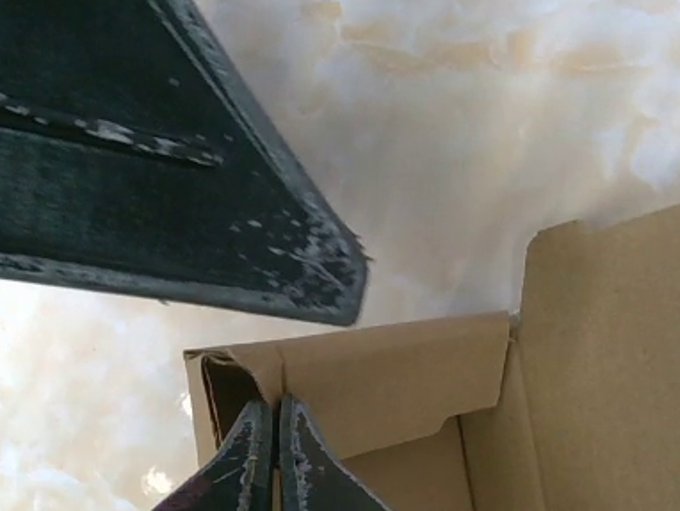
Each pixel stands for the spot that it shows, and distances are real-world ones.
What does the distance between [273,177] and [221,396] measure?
0.05m

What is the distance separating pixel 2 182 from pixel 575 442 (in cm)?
14.5

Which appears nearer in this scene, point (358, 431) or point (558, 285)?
point (358, 431)

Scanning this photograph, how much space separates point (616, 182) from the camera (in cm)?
19.6

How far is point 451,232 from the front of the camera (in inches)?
8.24

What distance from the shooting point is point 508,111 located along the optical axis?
209mm

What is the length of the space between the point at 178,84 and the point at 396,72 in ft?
0.40

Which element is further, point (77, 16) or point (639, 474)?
point (639, 474)

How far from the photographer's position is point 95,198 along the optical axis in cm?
10.8

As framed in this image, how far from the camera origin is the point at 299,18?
0.24m

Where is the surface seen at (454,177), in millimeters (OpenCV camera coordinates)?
(34, -23, 211)

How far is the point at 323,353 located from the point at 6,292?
17.0cm

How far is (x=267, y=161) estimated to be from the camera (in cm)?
11.8

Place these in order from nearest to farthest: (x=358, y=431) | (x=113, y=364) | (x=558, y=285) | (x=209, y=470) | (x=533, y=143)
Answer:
(x=209, y=470), (x=358, y=431), (x=558, y=285), (x=533, y=143), (x=113, y=364)

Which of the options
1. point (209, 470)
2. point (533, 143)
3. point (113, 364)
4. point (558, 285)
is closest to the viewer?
point (209, 470)

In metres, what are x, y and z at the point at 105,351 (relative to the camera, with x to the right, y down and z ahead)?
(-0.084, 0.034, 0.244)

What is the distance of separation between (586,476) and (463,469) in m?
0.03

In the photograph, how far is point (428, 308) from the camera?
208mm

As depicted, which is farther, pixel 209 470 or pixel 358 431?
pixel 358 431

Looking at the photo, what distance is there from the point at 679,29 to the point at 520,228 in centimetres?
6.6

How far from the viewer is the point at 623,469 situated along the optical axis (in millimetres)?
169

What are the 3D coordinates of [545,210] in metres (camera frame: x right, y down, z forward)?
(0.057, -0.012, 0.201)

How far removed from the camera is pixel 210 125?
4.48 inches
